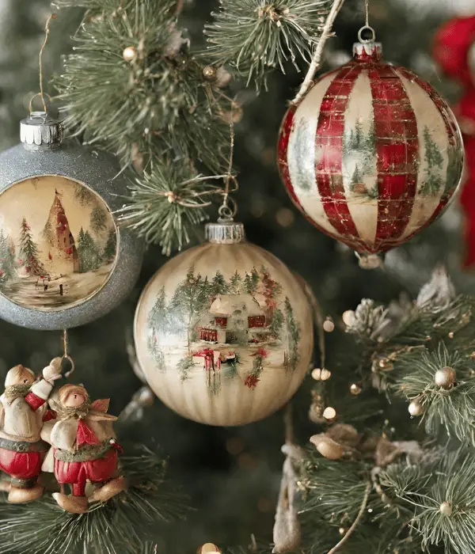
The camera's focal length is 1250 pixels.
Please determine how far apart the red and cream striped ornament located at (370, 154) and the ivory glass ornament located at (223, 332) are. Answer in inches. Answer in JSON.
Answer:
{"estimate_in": 4.0}
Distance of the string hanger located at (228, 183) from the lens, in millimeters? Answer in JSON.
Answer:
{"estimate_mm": 578}
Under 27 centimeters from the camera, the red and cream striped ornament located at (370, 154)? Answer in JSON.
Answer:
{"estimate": false}
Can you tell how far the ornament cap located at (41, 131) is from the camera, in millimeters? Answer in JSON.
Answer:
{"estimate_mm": 563}
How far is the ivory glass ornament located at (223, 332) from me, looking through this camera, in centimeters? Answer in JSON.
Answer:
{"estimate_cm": 55.0}
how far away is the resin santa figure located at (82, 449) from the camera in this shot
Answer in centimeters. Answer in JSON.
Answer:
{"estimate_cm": 56.7}
